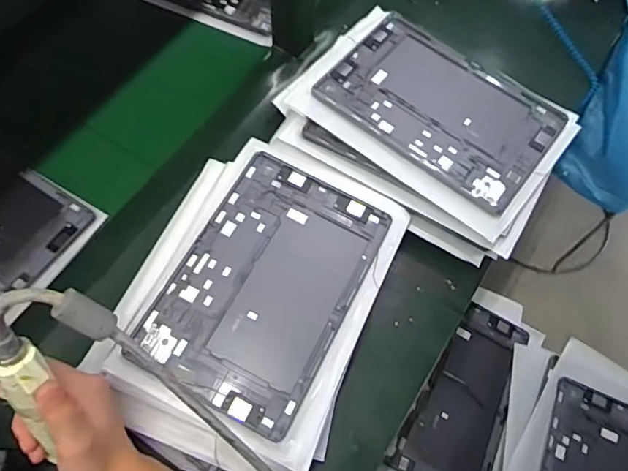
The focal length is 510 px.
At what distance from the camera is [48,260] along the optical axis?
1.856 feet

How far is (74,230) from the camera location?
0.581 m

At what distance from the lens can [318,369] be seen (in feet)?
1.578

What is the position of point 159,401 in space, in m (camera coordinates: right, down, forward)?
(-0.141, 0.151, 0.466)

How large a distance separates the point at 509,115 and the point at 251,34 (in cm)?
36.8

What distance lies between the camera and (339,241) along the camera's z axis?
53.3 cm

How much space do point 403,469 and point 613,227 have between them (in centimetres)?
105.8

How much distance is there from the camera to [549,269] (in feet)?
4.372

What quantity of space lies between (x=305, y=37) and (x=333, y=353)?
429 mm

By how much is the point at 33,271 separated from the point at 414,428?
0.489 meters

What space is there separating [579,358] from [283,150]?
19.51 inches

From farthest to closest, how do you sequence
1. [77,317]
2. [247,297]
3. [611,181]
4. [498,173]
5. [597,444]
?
[611,181] → [597,444] → [498,173] → [247,297] → [77,317]

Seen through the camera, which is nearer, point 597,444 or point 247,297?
point 247,297

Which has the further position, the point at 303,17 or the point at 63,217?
the point at 303,17

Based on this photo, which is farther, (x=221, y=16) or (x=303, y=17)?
(x=221, y=16)

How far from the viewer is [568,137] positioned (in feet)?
1.903

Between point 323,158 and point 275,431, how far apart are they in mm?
292

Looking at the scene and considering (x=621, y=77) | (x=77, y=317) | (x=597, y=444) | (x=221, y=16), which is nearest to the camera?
(x=77, y=317)

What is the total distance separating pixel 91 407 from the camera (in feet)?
1.311

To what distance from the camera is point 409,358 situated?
535 mm

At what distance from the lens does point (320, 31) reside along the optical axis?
732mm

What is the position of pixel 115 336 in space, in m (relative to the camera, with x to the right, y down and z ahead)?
(-0.129, 0.066, 0.333)

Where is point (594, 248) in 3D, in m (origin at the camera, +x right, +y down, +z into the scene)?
(0.716, 0.033, 1.310)
